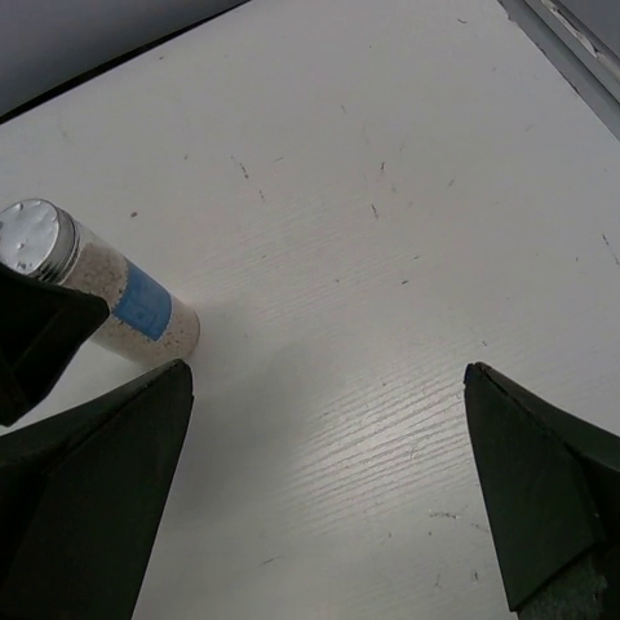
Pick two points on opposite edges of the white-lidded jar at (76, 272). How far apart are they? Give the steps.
Real size: about 15.1 cm
Endpoints: (1, 212), (182, 357)
Size in pixels = sqrt((182 - 1)^2 + (357 - 212)^2) = 232 px
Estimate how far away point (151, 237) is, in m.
0.45
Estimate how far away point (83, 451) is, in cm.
8.9
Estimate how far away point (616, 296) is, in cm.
33.2
